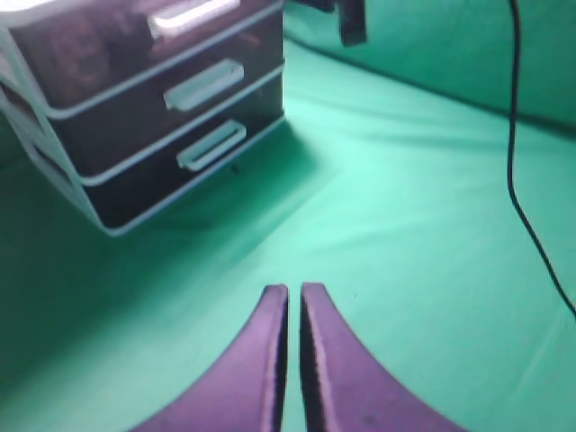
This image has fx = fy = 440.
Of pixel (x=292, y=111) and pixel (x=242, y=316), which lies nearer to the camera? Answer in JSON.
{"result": "pixel (x=242, y=316)"}
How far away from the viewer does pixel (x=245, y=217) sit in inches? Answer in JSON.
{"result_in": 23.8}
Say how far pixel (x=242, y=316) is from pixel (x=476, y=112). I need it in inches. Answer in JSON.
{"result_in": 20.3}
